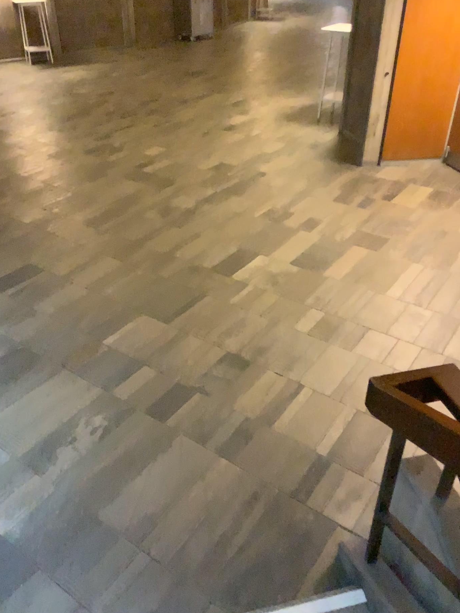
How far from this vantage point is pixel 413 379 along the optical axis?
5.74ft

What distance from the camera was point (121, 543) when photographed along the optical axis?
2311 mm

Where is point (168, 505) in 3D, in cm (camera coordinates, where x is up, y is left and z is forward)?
(-92, 28, 247)

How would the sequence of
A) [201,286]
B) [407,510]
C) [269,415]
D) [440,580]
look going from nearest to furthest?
[440,580], [407,510], [269,415], [201,286]

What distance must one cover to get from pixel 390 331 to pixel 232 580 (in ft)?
6.53

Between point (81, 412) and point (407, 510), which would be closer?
point (407, 510)

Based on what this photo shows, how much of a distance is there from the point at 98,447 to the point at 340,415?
130cm

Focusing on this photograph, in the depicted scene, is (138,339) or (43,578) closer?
(43,578)

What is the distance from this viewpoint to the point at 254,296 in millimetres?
3922

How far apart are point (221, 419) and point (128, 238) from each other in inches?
89.9

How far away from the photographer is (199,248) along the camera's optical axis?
450 cm

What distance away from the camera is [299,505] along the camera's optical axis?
247cm

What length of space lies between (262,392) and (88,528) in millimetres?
1193

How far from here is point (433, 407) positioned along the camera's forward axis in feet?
5.22

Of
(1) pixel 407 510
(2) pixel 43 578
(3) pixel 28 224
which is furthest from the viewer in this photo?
(3) pixel 28 224

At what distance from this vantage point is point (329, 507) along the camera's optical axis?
97.0 inches

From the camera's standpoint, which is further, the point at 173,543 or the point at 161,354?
the point at 161,354

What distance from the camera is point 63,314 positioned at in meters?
3.73

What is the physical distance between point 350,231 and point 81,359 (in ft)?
8.79

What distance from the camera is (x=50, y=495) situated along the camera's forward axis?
251 centimetres

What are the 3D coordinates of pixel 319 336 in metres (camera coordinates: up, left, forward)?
(-0.20, -0.59, 3.53)

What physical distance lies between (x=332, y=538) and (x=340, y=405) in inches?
32.6

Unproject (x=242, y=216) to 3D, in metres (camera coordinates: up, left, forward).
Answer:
(0.84, -0.11, 4.96)
